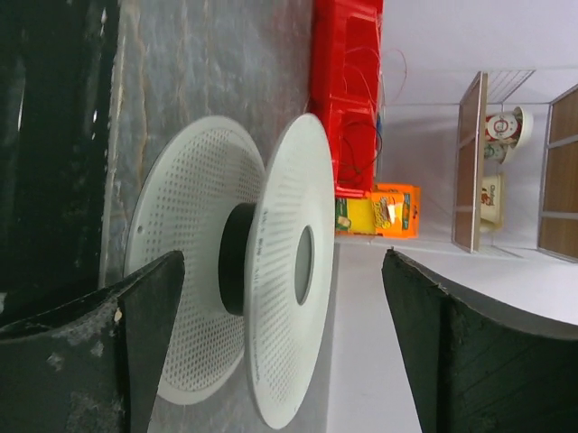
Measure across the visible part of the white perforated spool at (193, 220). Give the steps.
Physical size: about 17.8 cm
Opposite edges: (173, 401), (206, 117)
Size in pixels = sqrt((206 - 173)^2 + (401 - 117)^2) = 286 px
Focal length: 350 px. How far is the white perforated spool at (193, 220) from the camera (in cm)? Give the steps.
Depth = focal length * physical size / size in pixels = 350 * 17.8 / 286 = 21.8 cm
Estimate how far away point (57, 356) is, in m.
0.07
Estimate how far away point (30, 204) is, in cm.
12.1
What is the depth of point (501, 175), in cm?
63.0
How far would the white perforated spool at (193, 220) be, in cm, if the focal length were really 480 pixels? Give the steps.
Depth = focal length * physical size / size in pixels = 480 * 17.8 / 286 = 29.9 cm
